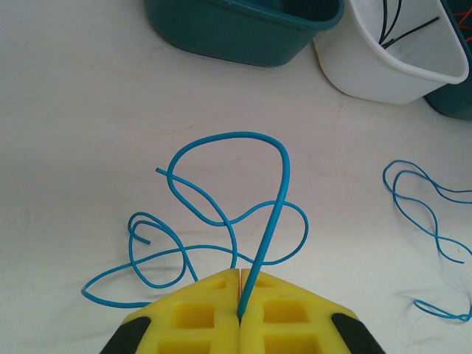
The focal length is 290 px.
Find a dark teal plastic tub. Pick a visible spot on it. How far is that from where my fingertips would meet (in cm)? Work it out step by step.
Where the fingertips would meet: at (241, 284), depth ≈ 9.4 cm
Dark teal plastic tub: at (256, 32), depth ≈ 21.2 cm
Forward = object depth - fingertip depth = 21.2 - 9.4 = 11.8 cm
Right of the fingertips ≈ 1.3 cm
Down from the fingertips ≈ -14.1 cm
Total distance = √(forward² + right² + down²) = √(11.8² + 1.3² + (-14.1)²) = 18.4 cm
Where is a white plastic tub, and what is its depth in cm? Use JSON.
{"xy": [426, 60], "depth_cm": 33.8}
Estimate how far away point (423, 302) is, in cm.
24.5
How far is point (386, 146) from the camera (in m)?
0.300
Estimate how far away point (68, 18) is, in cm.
20.3
